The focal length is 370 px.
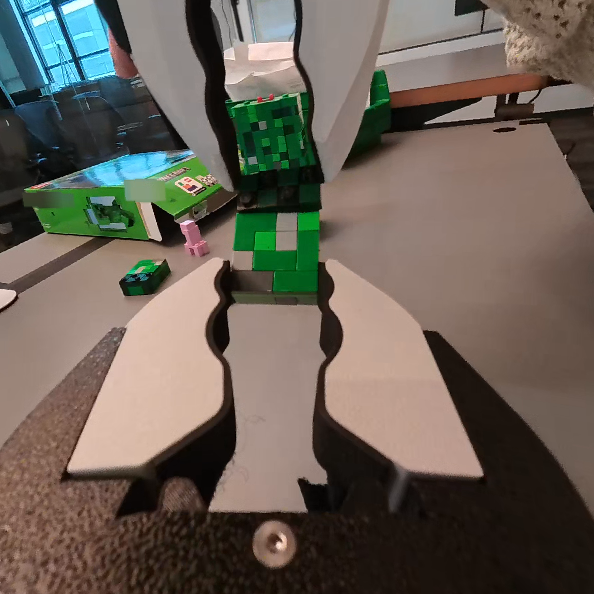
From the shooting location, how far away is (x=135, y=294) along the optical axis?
0.36 m

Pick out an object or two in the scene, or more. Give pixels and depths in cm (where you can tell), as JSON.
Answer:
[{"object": "green set box", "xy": [118, 198]}, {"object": "built green pixel-patterned cube", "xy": [273, 133], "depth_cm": 36.1}, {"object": "green tiled lego panel", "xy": [278, 251], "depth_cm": 13.4}, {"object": "small dark block", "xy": [144, 277], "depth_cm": 35.7}, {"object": "grey table", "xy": [448, 279], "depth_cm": 31.0}]

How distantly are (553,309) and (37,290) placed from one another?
19.65 inches

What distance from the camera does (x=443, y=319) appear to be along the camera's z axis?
0.27m

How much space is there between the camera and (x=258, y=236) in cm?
13.7

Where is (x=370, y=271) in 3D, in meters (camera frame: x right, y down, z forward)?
(0.065, -0.024, 0.338)

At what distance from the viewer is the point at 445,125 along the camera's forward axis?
79.1 cm

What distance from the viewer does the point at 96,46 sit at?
436.0 centimetres

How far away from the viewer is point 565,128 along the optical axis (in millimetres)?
3048

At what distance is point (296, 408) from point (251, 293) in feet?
0.37

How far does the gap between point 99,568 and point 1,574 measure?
0.049 ft

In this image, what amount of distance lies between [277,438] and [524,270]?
23.7cm

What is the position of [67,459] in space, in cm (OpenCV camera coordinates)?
(-4.0, 2.8, 6.1)

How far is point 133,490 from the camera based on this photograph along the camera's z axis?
2.35 inches

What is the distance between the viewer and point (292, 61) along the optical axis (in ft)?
1.83
